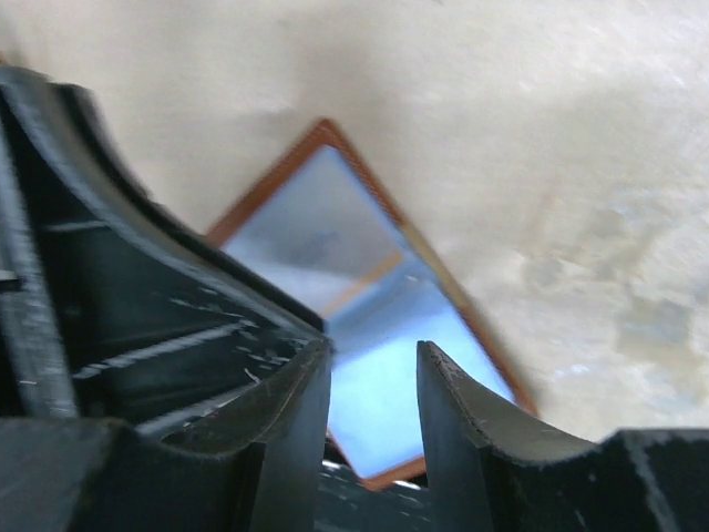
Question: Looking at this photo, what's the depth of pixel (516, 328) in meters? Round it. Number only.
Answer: 0.20

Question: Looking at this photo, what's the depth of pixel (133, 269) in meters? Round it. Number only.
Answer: 0.14

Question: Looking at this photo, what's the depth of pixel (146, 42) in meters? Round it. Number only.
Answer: 0.24

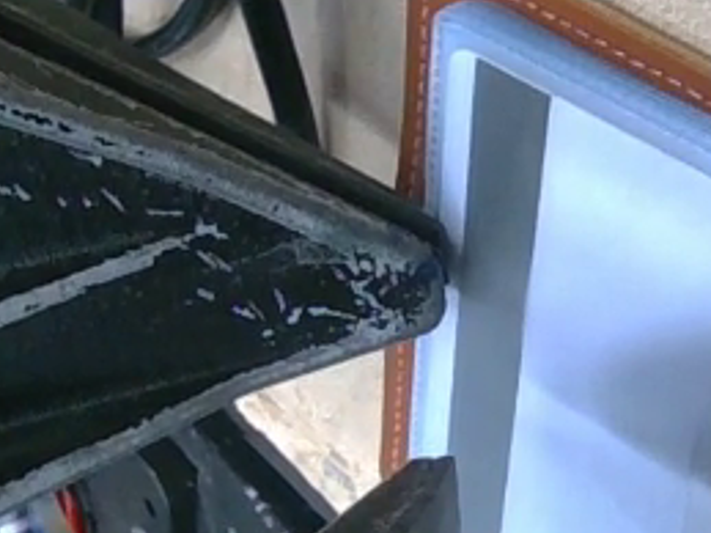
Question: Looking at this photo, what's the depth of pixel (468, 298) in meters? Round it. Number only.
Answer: 0.17

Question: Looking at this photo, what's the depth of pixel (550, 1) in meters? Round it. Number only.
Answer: 0.15

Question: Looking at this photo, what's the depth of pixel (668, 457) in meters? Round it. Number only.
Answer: 0.15

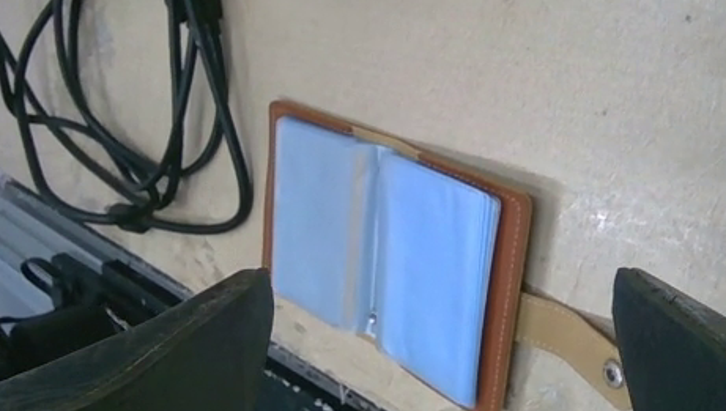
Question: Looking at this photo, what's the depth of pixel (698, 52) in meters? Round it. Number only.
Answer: 0.20

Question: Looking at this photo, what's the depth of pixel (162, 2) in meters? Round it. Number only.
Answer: 0.41

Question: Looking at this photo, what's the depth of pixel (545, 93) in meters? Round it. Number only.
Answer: 0.24

